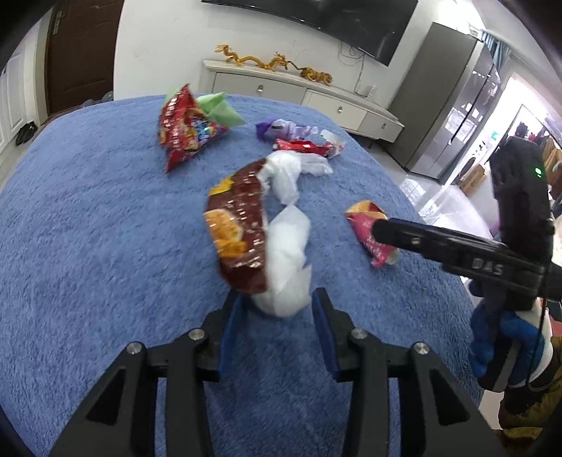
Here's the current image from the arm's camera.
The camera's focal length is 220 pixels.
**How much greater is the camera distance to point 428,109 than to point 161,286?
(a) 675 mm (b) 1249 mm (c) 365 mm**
(b)

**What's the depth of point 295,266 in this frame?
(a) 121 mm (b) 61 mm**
(a)

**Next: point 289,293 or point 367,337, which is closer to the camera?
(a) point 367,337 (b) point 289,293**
(a)

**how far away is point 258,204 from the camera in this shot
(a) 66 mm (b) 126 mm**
(b)

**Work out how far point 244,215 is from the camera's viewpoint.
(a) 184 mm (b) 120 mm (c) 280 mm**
(b)

